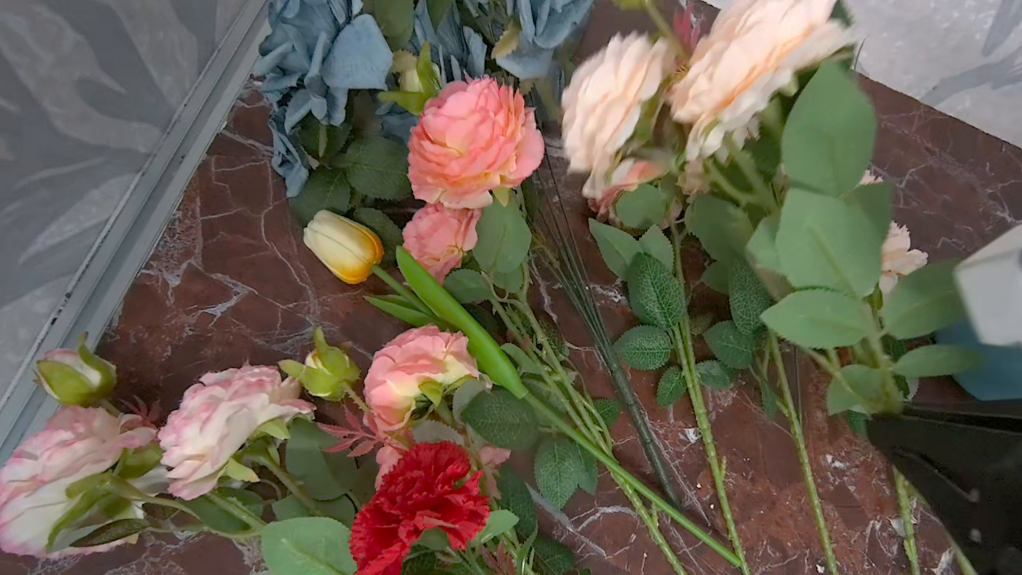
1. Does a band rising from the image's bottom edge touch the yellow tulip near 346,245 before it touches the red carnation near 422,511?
no
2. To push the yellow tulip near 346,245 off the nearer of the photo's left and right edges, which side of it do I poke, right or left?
right
